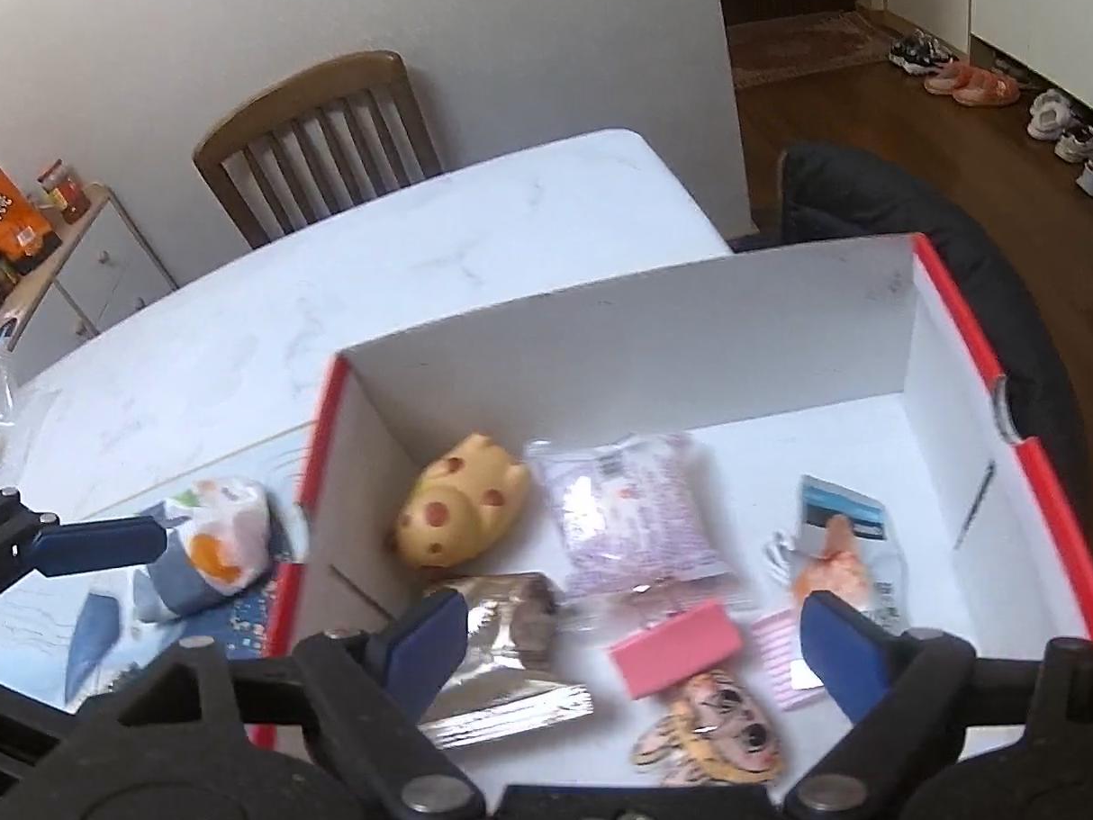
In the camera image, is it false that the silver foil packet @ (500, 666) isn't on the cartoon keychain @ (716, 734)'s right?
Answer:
no
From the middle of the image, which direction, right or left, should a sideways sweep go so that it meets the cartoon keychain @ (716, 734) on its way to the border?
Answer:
right
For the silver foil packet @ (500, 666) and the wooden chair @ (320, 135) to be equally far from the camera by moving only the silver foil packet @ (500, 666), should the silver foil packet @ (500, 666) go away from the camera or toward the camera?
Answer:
away from the camera
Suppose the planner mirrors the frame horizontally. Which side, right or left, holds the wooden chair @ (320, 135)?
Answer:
right
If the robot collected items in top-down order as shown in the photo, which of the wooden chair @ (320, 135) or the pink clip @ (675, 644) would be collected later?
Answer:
the pink clip
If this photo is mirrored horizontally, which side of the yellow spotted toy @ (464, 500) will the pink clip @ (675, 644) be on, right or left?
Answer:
left
